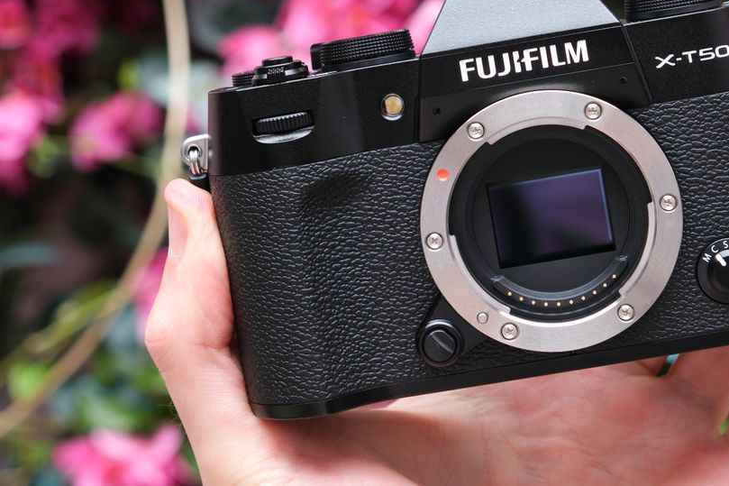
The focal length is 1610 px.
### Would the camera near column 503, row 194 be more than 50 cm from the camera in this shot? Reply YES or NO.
NO

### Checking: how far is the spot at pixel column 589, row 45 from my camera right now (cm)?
34.7 cm

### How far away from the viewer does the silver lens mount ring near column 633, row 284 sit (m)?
0.354 m

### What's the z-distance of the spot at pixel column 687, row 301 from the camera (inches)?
14.0 in

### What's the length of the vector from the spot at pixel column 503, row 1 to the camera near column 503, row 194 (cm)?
4.2 cm

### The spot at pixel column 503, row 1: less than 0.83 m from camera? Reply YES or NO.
YES

